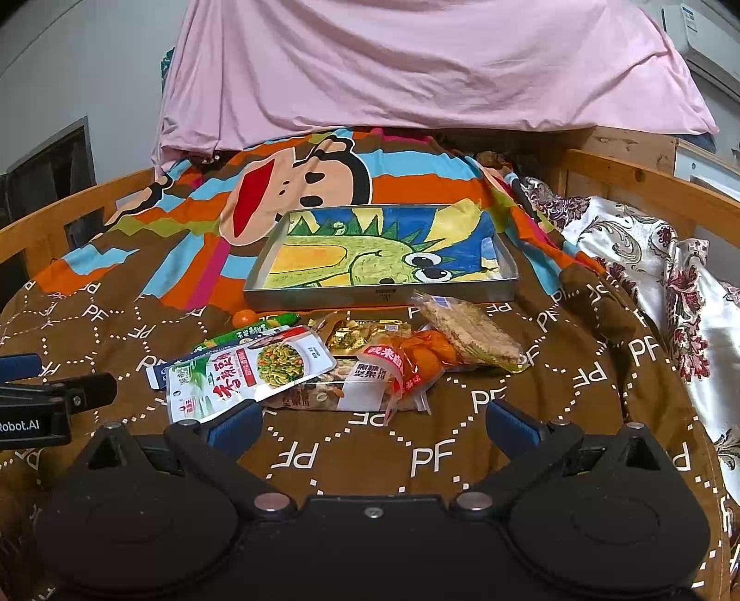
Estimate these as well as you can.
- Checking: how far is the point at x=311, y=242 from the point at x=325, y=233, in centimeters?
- 3.4 cm
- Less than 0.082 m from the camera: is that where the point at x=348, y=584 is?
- Yes.
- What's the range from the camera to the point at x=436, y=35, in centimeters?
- Around 59.9 cm.
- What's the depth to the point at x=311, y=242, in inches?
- Depth: 22.3 in.
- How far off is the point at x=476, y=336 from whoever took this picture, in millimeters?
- Roughly 293 mm.
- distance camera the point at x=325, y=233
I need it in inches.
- 23.1 in or so.
